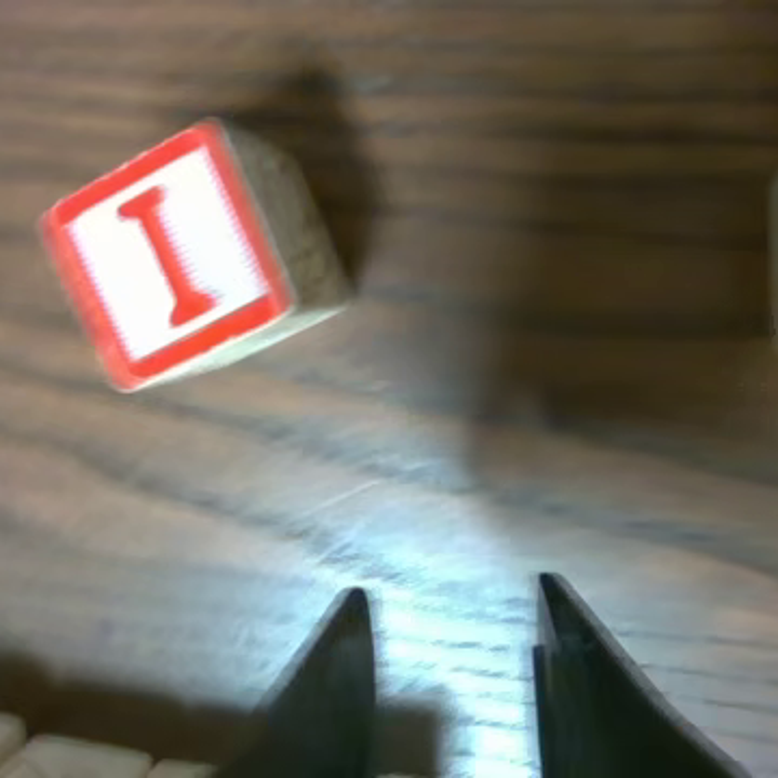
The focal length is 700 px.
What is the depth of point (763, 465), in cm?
11.9
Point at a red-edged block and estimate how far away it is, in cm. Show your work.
Location: (161, 238)
Edge pixels: (126, 165), (214, 350)
Size in pixels = √((214 - 126)² + (350 - 165)²) = 205 px
Actual size ≈ 2.9 cm
Depth = focal length × actual size / size in pixels = 700 × 2.9 / 205 = 9.9 cm
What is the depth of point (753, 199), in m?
0.11
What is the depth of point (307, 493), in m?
0.13
